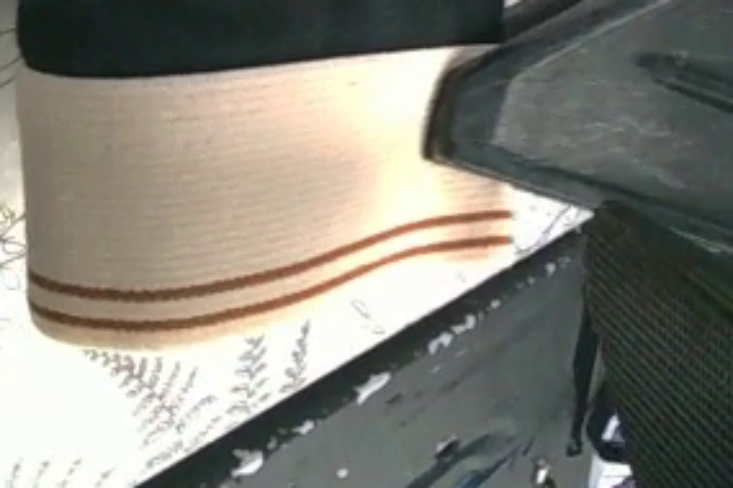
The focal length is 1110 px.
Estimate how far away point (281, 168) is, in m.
0.15
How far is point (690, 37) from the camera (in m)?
0.16
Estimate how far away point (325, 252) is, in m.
0.15
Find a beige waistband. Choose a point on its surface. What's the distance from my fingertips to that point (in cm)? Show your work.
Where the fingertips would meet: at (272, 220), depth ~ 14.9 cm
Beige waistband: at (232, 191), depth ~ 14.4 cm
Ahead = object depth - fingertip depth = 14.4 - 14.9 = -0.5 cm
Right of the fingertips ~ -0.5 cm
Down from the fingertips ~ -0.4 cm
Distance = sqrt(ahead**2 + right**2 + down**2) = sqrt((-0.5)**2 + (-0.5)**2 + (-0.4)**2) = 0.8 cm
